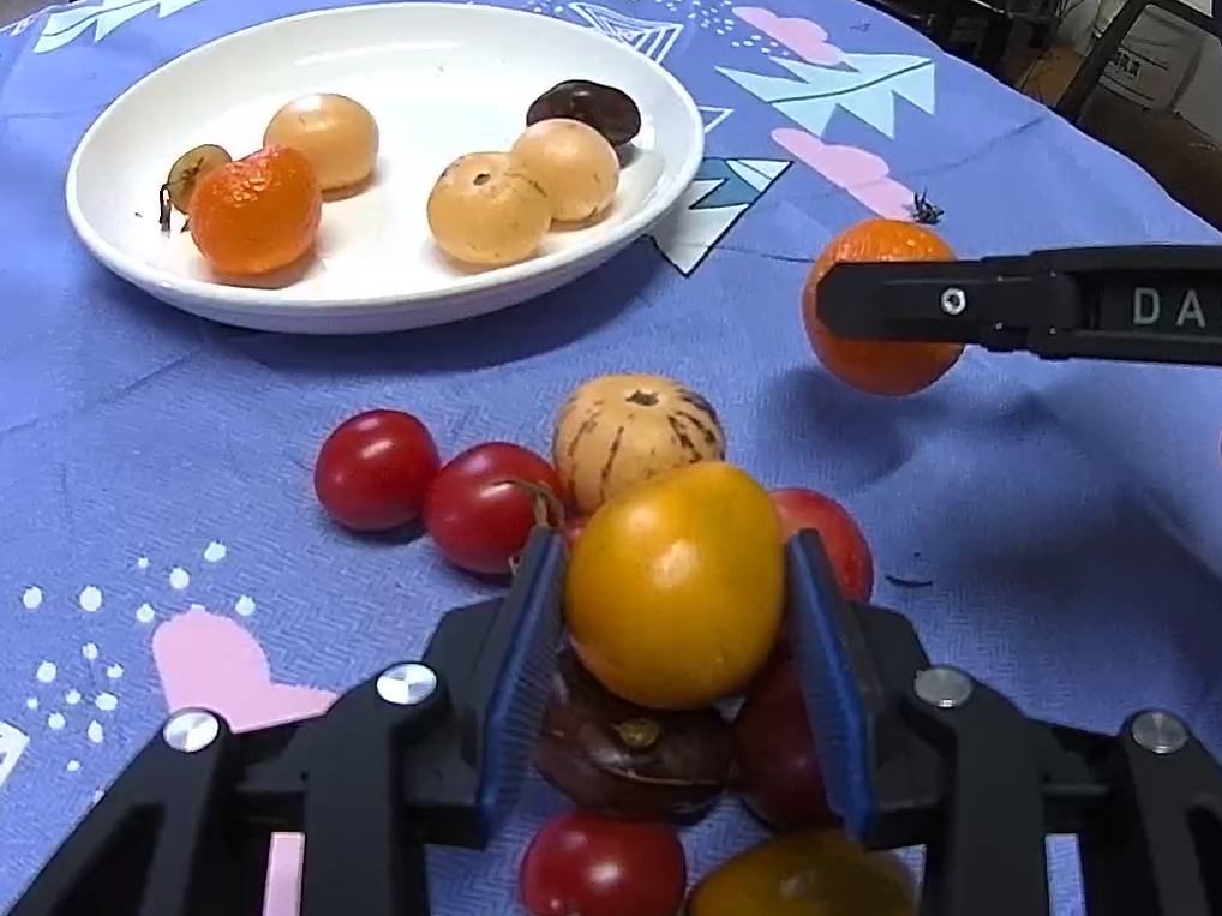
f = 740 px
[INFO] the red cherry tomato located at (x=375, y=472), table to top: 2.1 centimetres
